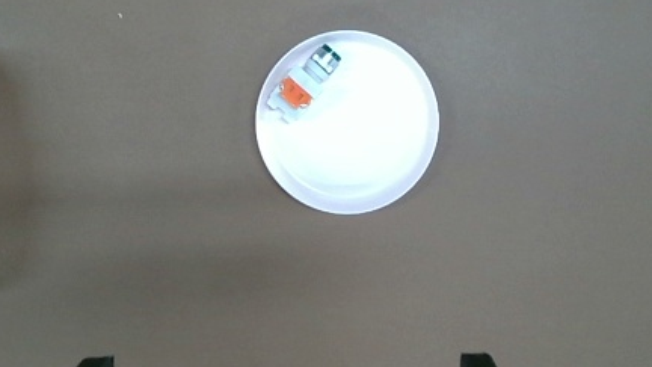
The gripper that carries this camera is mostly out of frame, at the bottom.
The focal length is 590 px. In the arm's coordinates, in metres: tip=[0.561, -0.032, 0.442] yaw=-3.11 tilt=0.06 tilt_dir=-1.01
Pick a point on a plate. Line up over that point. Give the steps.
Plate: pixel (358, 150)
Going straight down, the gripper lands at: (325, 183)
Error right in the image ≈ 0.035 m
Error up in the image ≈ 0.034 m
Image right, in the arm's axes = (cos(yaw), sin(yaw)) = (cos(-3.11), sin(-3.11)) = (-1.000, -0.032)
Image up, in the arm's axes = (-sin(yaw), cos(yaw)) = (0.032, -1.000)
Move = error right · image right + error up · image up = 0.035 · (-1.000, -0.032) + 0.034 · (0.032, -1.000) = (-0.034, -0.035) m
New position = tip + move = (0.561, -0.032) + (-0.034, -0.035) = (0.527, -0.067) m
Length of the move = √((-0.034)² + (-0.035)²) = 0.049 m
Already lined up (within 0.02 m)? 0.049 ≥ 0.02, so no
